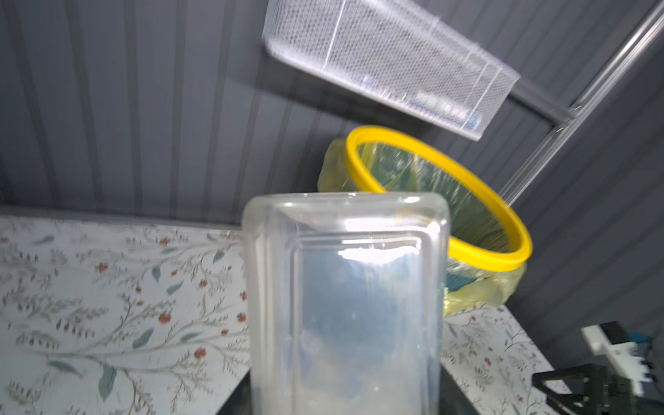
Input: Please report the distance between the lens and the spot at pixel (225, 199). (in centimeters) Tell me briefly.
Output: From the lens, the spot at pixel (225, 199) is about 56.9 cm away.
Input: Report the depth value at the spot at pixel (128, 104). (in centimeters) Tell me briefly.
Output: The spot at pixel (128, 104) appears at a camera distance of 42.5 cm.
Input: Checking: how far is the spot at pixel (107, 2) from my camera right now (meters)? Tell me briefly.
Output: Relative to the camera, the spot at pixel (107, 2) sits at a depth of 0.355 m.
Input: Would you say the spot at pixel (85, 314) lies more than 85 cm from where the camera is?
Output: No
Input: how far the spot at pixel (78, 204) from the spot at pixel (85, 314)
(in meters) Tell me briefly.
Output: distance from the spot at pixel (78, 204) to the spot at pixel (85, 314) is roughly 0.228 m
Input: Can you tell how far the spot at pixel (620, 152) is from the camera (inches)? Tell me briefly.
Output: The z-distance from the camera to the spot at pixel (620, 152) is 23.2 in.
